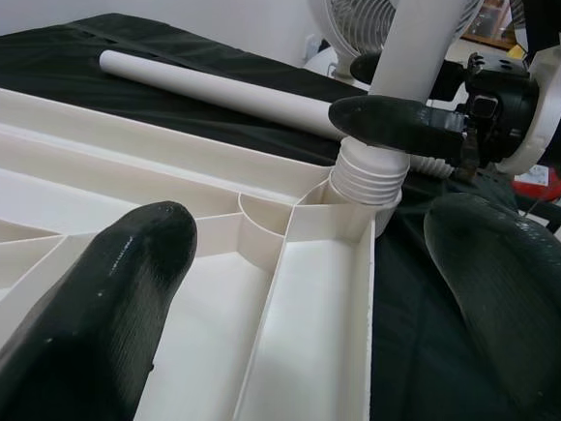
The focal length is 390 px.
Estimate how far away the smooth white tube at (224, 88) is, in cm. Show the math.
True size: about 2.8 cm
Edge pixels: (219, 105), (227, 79)
Size in pixels = sqrt((227 - 219)^2 + (105 - 79)^2) = 27 px
Depth = focal length * true size / size in pixels = 390 * 2.8 / 27 = 40.4 cm
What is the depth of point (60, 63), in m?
0.438
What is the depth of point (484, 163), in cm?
22.2
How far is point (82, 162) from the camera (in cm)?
26.1
